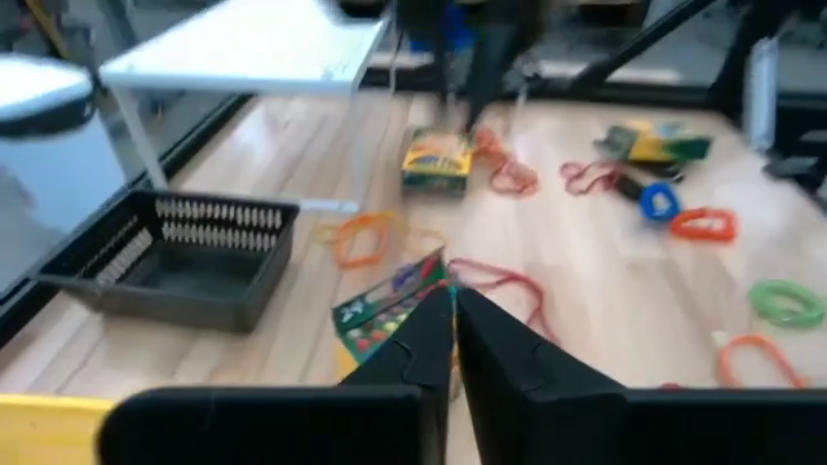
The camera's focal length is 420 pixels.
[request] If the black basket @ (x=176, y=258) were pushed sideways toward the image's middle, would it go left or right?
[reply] right
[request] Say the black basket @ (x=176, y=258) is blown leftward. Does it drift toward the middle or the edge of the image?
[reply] the edge
